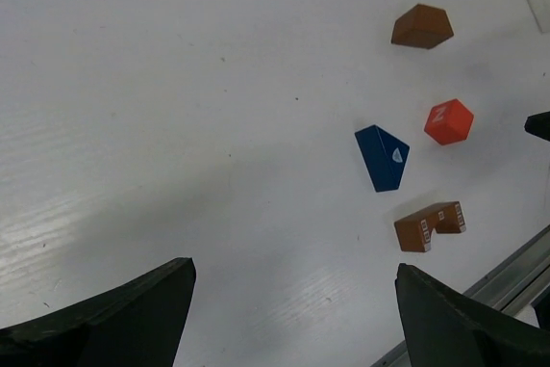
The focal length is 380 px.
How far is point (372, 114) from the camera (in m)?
0.34
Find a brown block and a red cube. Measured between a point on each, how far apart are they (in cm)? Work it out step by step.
Brown block: pixel (424, 27), depth ≈ 33.4 cm
Red cube: pixel (449, 122), depth ≈ 34.8 cm
Offset in the image plane ≈ 8.6 cm
Depth offset = 34.8 - 33.4 = 1.4 cm
Total distance = sqrt(offset in the image plane^2 + depth offset^2) = sqrt(8.6^2 + 1.4^2) = 8.7 cm
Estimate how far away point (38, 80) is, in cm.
22.1
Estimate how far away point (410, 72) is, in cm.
36.4
